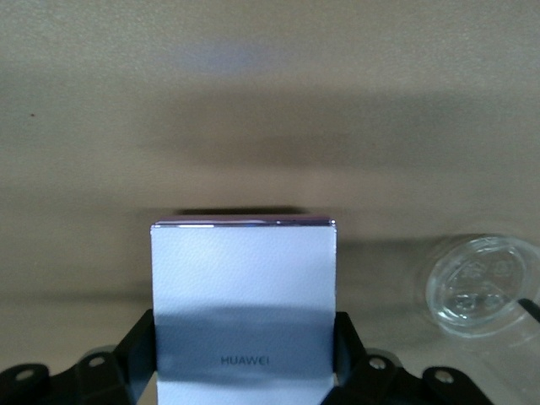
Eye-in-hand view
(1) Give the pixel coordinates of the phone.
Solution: [245, 288]
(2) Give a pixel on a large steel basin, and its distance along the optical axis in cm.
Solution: no large steel basin in view
